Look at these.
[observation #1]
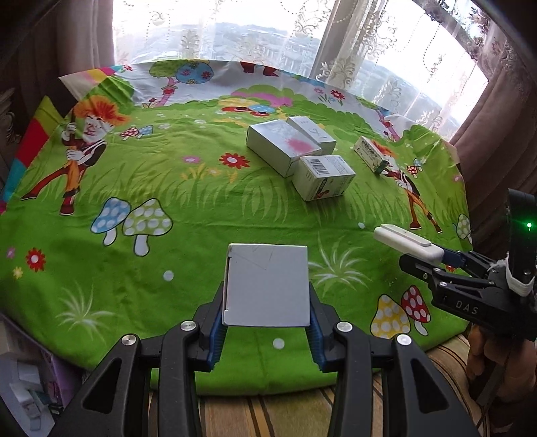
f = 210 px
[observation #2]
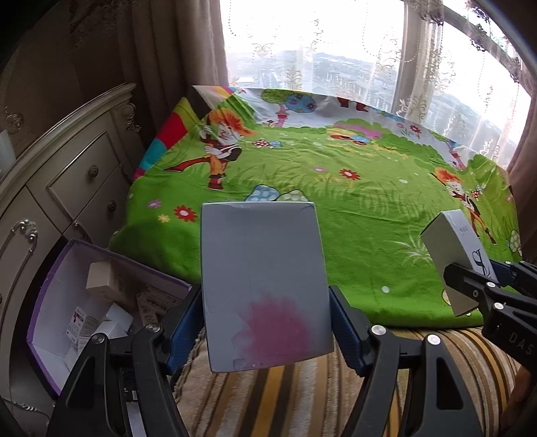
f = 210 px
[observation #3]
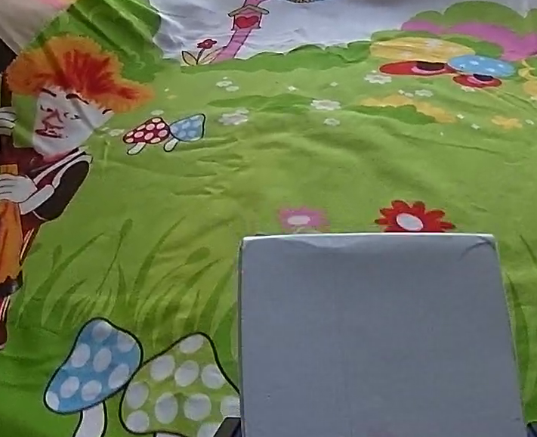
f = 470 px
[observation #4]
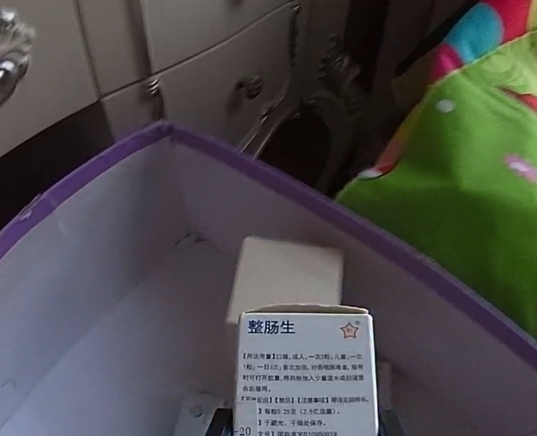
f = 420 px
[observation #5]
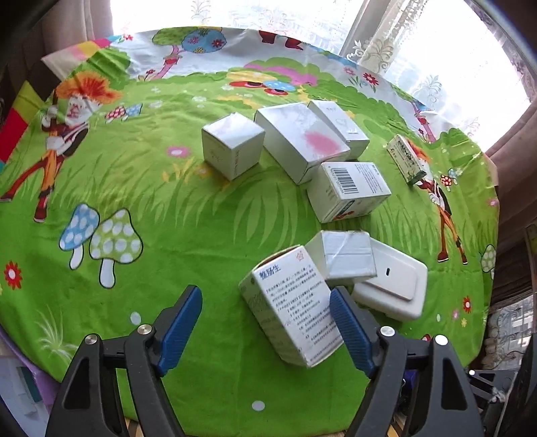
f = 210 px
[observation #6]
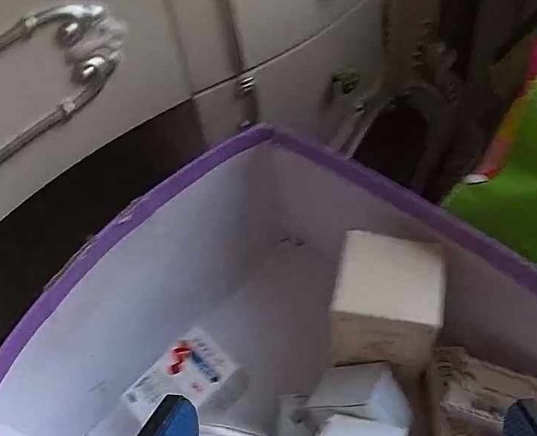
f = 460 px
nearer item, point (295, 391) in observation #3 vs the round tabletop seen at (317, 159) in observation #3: point (295, 391) in observation #3
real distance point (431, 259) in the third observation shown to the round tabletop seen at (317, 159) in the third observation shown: 0.176 metres
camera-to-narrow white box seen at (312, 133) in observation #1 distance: 0.287 metres
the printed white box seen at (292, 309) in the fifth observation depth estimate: 0.112 metres
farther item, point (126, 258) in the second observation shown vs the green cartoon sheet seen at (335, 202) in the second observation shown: the green cartoon sheet seen at (335, 202) in the second observation shown
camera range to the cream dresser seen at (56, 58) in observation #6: 0.247 metres
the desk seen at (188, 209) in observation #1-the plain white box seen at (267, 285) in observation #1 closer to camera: the plain white box
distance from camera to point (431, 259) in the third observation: 0.106 metres
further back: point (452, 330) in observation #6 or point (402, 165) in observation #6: point (402, 165) in observation #6
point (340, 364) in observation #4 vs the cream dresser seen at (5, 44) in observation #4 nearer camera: point (340, 364) in observation #4
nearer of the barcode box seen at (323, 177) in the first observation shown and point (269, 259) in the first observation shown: point (269, 259) in the first observation shown
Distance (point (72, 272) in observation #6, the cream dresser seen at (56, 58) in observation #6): 0.127 metres
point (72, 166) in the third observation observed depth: 0.322 metres
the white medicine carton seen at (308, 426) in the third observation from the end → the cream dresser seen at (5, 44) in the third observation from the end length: 0.267 metres
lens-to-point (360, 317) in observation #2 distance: 0.083 metres
